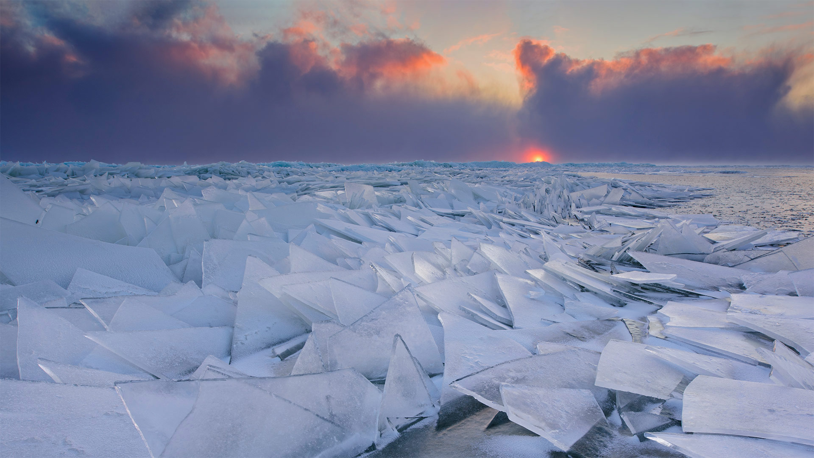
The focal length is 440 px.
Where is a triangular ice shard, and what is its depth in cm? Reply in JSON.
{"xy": [534, 375], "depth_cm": 166.6}
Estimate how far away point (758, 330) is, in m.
1.935
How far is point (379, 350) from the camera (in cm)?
181.7
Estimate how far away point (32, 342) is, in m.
1.748
